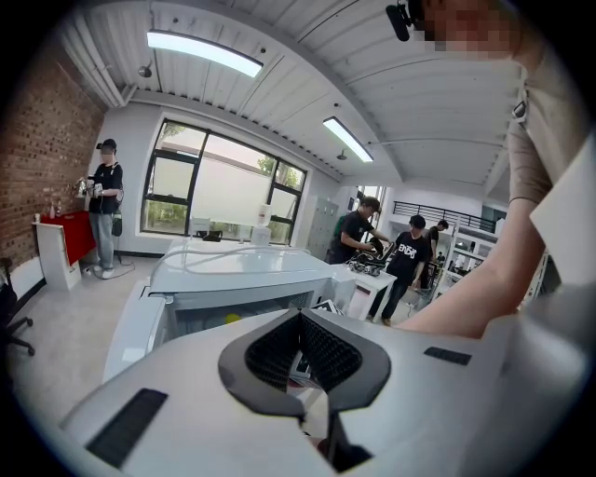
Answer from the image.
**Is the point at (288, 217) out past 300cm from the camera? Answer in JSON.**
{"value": true}

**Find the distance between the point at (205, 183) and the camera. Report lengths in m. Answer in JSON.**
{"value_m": 2.477}

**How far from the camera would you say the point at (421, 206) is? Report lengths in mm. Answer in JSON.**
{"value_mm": 6414}

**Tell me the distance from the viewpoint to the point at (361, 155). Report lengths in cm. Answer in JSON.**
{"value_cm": 209.8}

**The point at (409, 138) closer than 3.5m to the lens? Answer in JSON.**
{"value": true}

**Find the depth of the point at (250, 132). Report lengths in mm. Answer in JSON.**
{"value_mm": 2372}

